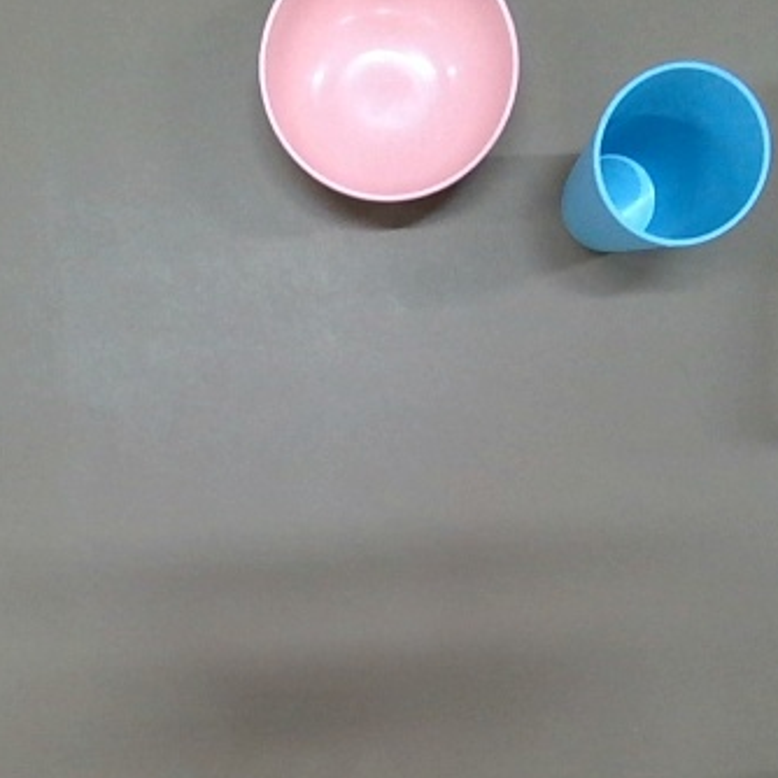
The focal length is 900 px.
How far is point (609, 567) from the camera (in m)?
0.554
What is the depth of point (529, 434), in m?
0.544
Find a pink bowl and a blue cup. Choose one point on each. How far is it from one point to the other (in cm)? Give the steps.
Pink bowl: pixel (385, 71), depth: about 50.5 cm
Blue cup: pixel (672, 159), depth: about 49.1 cm
Offset across the image: about 16.5 cm
Depth offset = 50.5 - 49.1 = 1.4 cm
Straight-line distance = sqrt(offset across the image^2 + depth offset^2) = sqrt(16.5^2 + 1.4^2) = 16.6 cm
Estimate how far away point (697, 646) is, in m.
0.560
